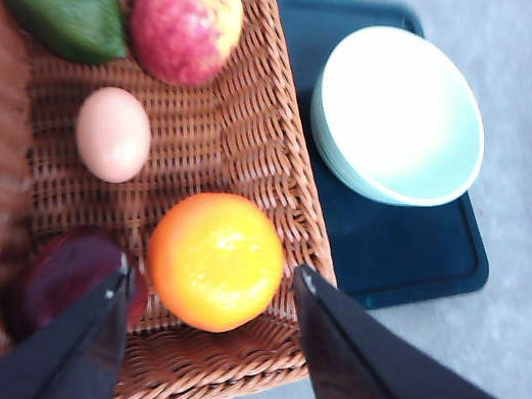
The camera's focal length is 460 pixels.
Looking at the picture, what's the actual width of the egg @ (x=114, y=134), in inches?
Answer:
about 1.7 inches
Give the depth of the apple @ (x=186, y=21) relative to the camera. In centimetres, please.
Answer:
about 27.2 centimetres
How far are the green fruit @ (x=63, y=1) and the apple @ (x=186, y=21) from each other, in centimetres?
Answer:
about 7.1 centimetres
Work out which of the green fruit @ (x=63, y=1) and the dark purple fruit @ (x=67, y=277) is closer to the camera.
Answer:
the dark purple fruit
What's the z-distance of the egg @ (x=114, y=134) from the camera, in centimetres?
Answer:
about 26.8 centimetres
